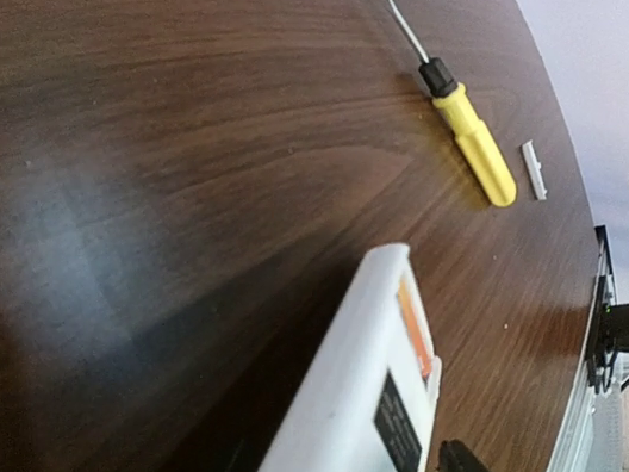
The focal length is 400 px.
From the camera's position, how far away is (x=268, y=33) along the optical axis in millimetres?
130

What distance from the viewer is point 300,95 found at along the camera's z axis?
13.5 cm

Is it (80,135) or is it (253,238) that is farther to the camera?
(253,238)

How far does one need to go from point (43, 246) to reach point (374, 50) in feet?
0.520

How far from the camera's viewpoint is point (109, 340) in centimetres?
8.1

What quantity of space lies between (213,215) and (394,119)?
0.103 m

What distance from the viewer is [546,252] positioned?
11.80 inches

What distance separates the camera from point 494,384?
0.198m

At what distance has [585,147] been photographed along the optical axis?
1.706 ft

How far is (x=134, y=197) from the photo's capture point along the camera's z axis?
91 mm

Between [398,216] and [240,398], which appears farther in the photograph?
[398,216]

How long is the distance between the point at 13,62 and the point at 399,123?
0.495 feet

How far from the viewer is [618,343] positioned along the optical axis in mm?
391

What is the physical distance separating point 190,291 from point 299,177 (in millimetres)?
53

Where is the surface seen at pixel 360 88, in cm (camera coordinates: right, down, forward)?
(1.9, -6.1, 15.9)

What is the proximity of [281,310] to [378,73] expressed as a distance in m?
0.118

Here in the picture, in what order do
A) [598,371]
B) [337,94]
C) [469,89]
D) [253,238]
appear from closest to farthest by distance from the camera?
[253,238], [337,94], [469,89], [598,371]

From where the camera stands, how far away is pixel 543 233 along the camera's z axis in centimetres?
30.2

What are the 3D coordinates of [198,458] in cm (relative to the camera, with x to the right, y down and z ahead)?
(-3.0, 5.5, 8.8)

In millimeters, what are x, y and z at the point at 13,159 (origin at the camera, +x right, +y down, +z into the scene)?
(-67, -18, 72)

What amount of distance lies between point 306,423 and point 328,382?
1.1 centimetres

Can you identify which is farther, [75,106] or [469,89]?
[469,89]

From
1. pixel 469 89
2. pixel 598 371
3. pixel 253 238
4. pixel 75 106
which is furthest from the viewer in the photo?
pixel 598 371
